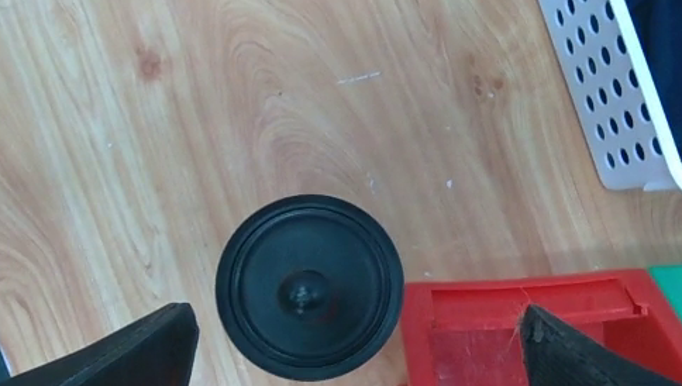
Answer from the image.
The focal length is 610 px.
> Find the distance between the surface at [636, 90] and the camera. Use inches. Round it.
About 10 inches
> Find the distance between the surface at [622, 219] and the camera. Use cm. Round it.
About 31 centimeters
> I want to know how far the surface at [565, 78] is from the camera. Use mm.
About 312 millimeters
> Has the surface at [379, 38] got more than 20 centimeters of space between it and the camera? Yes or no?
Yes
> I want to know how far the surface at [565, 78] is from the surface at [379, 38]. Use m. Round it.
About 0.10 meters
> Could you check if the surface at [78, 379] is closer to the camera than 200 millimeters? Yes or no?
Yes
